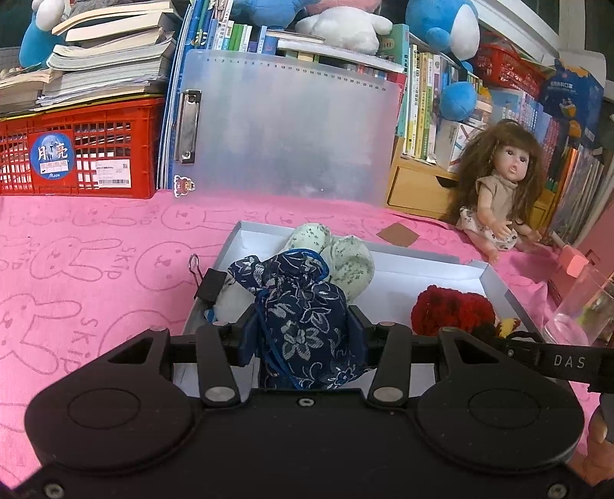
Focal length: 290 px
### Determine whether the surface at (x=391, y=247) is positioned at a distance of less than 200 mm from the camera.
No.

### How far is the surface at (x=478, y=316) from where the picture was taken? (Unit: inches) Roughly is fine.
Around 8 in.

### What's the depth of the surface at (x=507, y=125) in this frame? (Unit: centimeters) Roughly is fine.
Around 38 cm.

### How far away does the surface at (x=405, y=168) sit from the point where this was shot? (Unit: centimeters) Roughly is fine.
Around 45 cm.

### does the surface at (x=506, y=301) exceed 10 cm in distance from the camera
Yes.

